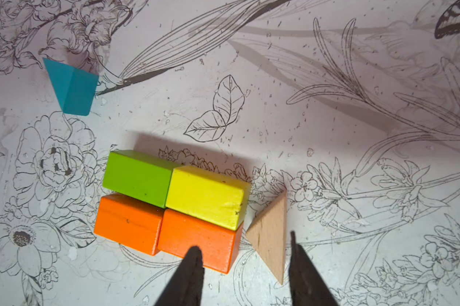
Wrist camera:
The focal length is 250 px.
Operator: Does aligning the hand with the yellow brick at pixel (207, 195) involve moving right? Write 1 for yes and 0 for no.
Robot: 0
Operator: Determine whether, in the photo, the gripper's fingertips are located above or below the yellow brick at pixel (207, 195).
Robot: below
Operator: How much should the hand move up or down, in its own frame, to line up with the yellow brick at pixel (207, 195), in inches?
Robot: down by 2 in
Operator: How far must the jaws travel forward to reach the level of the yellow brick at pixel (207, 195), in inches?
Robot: approximately 3 in
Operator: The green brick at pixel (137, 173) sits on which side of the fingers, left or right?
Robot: left
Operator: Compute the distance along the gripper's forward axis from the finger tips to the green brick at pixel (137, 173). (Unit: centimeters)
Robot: approximately 10 cm
